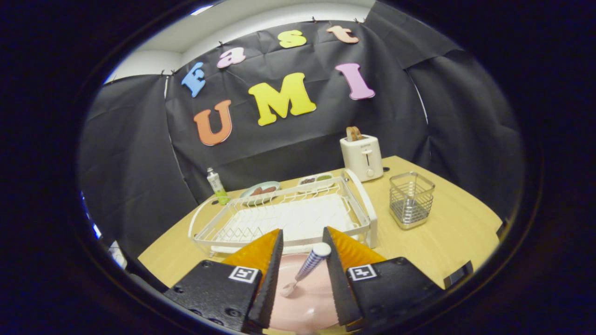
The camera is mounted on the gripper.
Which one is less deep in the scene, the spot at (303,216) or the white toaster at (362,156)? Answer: The spot at (303,216) is closer.
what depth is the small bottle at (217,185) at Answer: The small bottle at (217,185) sits about 61.6 cm away.
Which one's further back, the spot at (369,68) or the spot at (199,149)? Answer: The spot at (199,149) is the more distant one.
